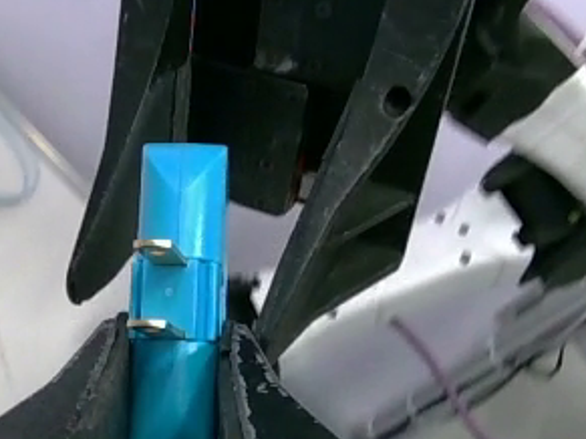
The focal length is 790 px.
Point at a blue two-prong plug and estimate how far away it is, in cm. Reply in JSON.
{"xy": [180, 250], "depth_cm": 13.9}
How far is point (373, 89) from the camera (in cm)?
21.5
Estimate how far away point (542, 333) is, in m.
0.77
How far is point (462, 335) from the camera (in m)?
0.84
